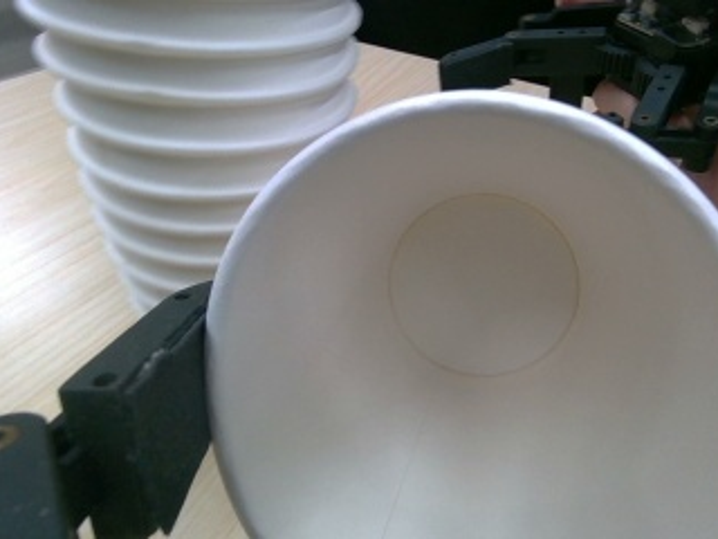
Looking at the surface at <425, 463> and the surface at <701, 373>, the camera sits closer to the surface at <701, 373>.
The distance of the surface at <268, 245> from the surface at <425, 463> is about 5.3 cm.
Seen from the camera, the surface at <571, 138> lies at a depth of 6.3 cm.
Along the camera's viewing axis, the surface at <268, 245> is 7.8 cm out.
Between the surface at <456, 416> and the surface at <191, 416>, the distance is 5.4 cm.
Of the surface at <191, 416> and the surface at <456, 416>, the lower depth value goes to the surface at <191, 416>.
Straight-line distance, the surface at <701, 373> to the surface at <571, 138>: 4.2 cm.
